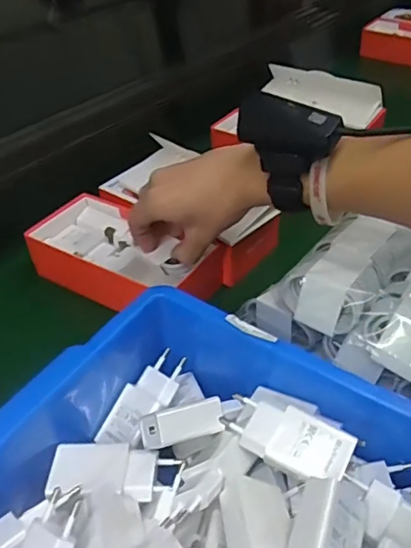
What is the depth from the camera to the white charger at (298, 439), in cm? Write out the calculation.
Opposite edges: (240, 399), (352, 452)
Actual size across the view: about 7.6 cm
Size in pixels = sqrt((352 - 240)^2 + (452 - 399)^2) = 124 px
Focal length: about 530 px
Depth = focal length * actual size / size in pixels = 530 * 7.6 / 124 = 32.5 cm
